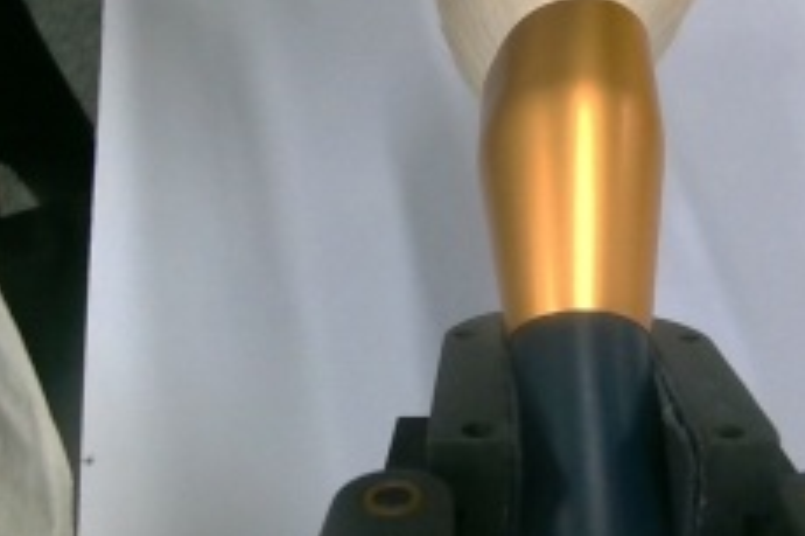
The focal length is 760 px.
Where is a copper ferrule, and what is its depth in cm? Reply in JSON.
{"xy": [572, 131], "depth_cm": 8.7}
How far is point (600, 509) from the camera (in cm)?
7.5
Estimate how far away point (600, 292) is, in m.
0.086
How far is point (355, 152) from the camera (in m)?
0.217
